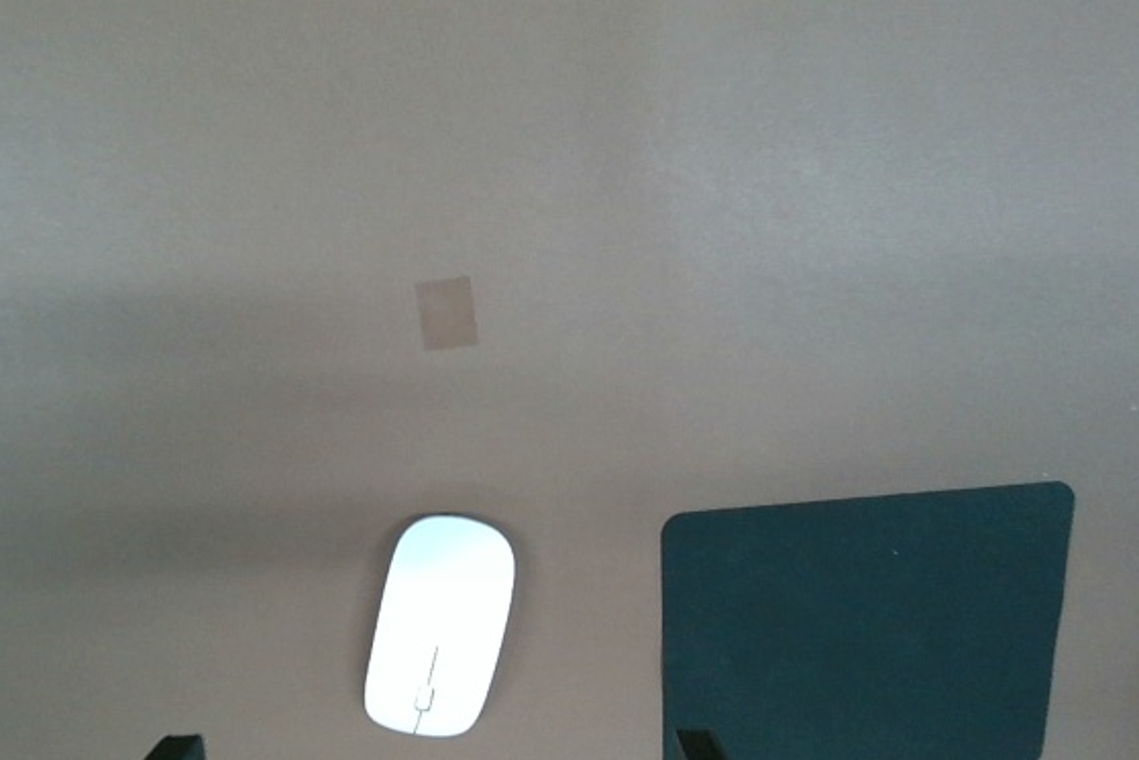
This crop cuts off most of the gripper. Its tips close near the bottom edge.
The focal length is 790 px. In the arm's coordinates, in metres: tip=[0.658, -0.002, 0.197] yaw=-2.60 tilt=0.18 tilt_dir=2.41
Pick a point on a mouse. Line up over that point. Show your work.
Mouse: pixel (449, 587)
Where the gripper would land: (446, 467)
Gap right in the image ~ 0.000 m
Gap up in the image ~ -0.052 m
Image right, in the arm's axes = (cos(yaw), sin(yaw)) = (cos(-2.60), sin(-2.60)) = (-0.857, -0.516)
Image up, in the arm's axes = (-sin(yaw), cos(yaw)) = (0.516, -0.857)
Move = gap right * image right + gap up * image up = 0.000 * (-0.857, -0.516) + (-0.052) * (0.516, -0.857) = (-0.027, 0.045) m
New position = tip + move = (0.658, -0.002) + (-0.027, 0.045) = (0.631, 0.043) m
Distance to move = sqrt((-0.027)**2 + 0.045**2) = 0.052 m
Lined up before the move (within 0.02 m)? 0.052 >= 0.02, so no
